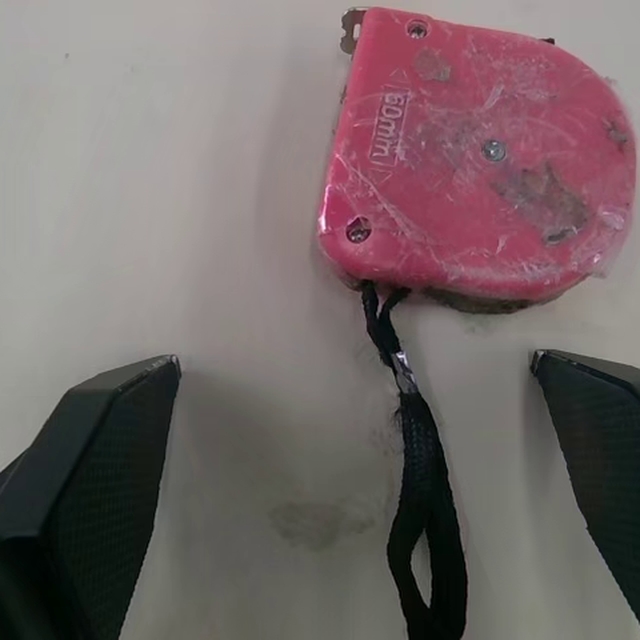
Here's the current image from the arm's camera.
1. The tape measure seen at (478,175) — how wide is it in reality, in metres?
0.058 metres
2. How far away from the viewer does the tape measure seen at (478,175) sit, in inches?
3.9 inches
